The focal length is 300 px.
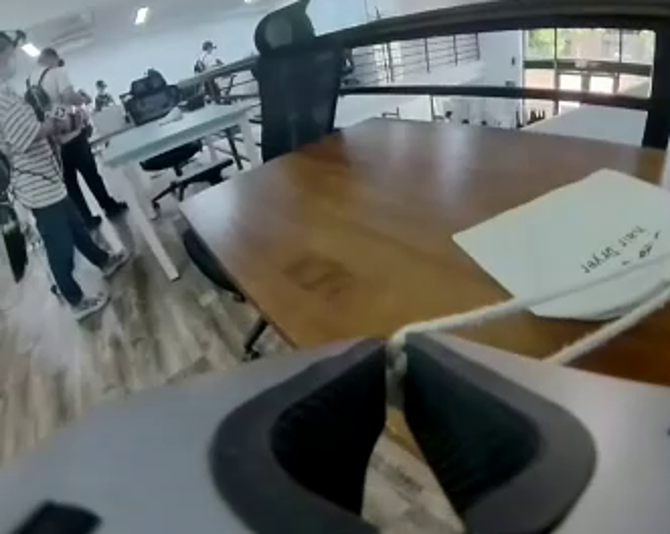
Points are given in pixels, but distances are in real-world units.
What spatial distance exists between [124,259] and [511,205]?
2.507 metres

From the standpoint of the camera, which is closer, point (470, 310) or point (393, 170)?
point (470, 310)

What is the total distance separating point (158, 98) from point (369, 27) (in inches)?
98.77

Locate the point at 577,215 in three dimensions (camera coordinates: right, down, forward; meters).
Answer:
(0.276, -0.046, 0.280)

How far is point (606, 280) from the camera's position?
21.2 centimetres

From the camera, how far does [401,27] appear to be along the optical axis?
68.4cm

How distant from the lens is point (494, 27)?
0.516m

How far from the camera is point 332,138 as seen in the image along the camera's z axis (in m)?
0.738

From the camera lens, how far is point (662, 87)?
12.76 inches

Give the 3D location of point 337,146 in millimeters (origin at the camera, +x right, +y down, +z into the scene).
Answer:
(-1, -280, 679)

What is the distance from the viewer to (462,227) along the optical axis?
0.334 metres

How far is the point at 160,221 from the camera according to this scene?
2522mm

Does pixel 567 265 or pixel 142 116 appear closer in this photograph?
pixel 567 265

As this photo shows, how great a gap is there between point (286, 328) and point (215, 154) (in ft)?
9.179

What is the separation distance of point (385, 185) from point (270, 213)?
18.8 cm

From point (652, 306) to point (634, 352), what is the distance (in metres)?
0.052

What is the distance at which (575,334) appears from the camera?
0.643ft

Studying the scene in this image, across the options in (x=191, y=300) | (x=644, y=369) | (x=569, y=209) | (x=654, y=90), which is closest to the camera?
(x=644, y=369)

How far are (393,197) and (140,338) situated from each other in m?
1.536

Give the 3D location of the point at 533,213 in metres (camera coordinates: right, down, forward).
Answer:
(0.234, -0.055, 0.311)

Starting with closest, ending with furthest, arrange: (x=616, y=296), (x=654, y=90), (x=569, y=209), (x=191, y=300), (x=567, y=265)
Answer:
(x=616, y=296) → (x=567, y=265) → (x=569, y=209) → (x=654, y=90) → (x=191, y=300)

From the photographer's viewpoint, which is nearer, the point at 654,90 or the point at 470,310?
the point at 470,310

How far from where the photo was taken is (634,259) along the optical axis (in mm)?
212
